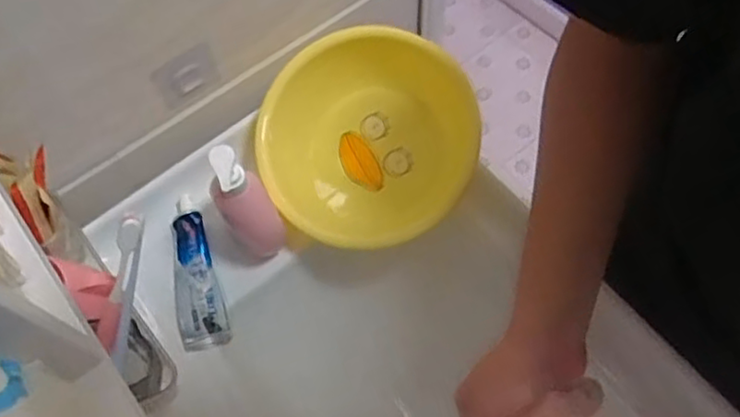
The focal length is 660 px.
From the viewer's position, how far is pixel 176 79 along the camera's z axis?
67.7cm

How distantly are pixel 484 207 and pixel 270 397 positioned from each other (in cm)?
33.9

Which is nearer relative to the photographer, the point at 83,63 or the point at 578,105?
the point at 578,105

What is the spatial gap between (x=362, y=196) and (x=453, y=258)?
16.3cm

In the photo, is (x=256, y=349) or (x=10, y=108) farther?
(x=256, y=349)

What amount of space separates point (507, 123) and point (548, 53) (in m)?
0.22

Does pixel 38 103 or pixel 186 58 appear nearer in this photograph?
pixel 38 103

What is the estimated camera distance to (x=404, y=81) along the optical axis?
74.1 centimetres

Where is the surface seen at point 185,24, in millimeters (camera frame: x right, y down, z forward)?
(-174, -173, 622)

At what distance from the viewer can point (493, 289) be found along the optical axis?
0.84m

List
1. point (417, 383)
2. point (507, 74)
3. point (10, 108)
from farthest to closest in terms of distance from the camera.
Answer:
point (507, 74) > point (417, 383) > point (10, 108)

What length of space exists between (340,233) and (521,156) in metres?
1.01

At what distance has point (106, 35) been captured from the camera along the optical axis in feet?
1.89

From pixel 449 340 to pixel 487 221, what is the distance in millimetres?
157

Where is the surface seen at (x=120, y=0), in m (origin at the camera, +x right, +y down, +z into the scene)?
(-0.212, -0.176, 0.560)

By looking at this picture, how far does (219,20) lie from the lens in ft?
2.13

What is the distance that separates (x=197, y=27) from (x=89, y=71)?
0.358 ft

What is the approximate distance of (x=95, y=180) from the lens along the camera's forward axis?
0.71 metres

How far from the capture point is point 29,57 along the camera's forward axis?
545 mm

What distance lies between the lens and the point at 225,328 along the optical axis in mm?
699

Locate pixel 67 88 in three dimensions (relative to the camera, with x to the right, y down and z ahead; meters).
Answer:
(-0.270, -0.108, 0.591)

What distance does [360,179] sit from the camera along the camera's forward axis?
73.4 centimetres

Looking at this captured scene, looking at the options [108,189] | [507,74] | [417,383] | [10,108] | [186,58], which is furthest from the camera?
[507,74]
